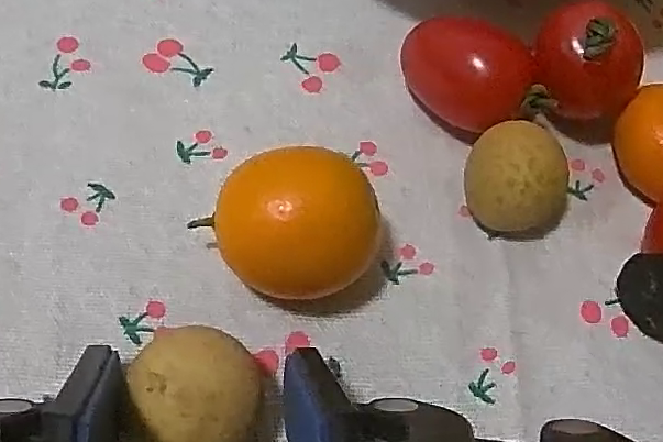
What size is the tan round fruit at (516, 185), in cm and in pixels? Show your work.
Actual span ≈ 2.7 cm
Edge pixels: (516, 120), (516, 233)
Apparent span = 233 - 120 = 113 px
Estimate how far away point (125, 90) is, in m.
0.215
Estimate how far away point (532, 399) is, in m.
0.169
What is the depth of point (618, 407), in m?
0.167
